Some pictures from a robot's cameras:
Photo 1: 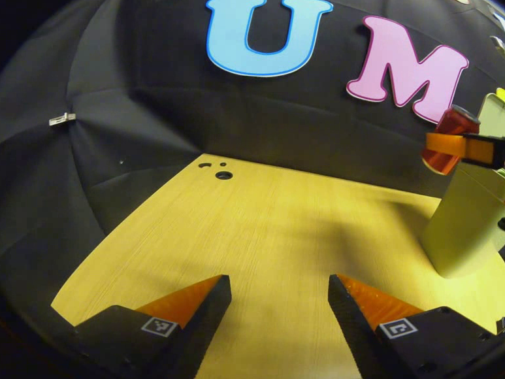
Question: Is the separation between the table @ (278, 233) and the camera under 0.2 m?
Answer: No.

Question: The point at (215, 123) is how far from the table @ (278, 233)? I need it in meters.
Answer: The segment joining the table @ (278, 233) and the point at (215, 123) has a length of 0.423 m.

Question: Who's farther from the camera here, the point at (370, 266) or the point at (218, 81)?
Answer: Of the pair the point at (370, 266) and the point at (218, 81), the one farther out is the point at (218, 81).

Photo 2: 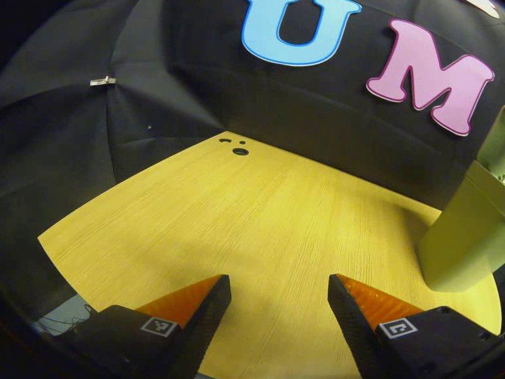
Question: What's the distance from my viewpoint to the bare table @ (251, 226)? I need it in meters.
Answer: The distance between the lens and the bare table @ (251, 226) is 0.407 m.

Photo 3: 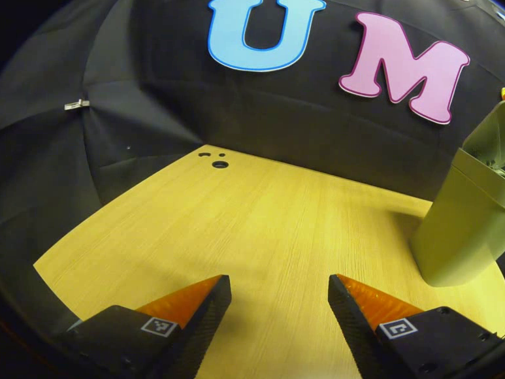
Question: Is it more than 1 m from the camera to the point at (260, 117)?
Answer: No.

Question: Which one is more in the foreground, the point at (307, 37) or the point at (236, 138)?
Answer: Comparing how far the point at (307, 37) and the point at (236, 138) are from the camera, the nearer is the point at (307, 37).

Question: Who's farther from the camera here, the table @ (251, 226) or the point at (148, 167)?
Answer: From the camera's viewpoint, the farther of the table @ (251, 226) and the point at (148, 167) is the point at (148, 167).

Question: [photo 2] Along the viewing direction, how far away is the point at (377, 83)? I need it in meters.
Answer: From the lens, the point at (377, 83) is about 0.420 m away.

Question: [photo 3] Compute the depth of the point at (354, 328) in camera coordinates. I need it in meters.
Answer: The point at (354, 328) has a depth from the camera of 0.082 m.

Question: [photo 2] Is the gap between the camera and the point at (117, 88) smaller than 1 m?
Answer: Yes.

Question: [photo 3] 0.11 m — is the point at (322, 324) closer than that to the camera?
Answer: No.

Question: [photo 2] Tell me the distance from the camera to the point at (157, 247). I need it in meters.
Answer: The point at (157, 247) appears at a camera distance of 0.317 m.

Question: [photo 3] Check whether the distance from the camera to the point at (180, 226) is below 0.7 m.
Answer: Yes.

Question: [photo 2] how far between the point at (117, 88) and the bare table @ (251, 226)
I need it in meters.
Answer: In the real scene, the point at (117, 88) and the bare table @ (251, 226) are separated by 0.706 m, point to point.

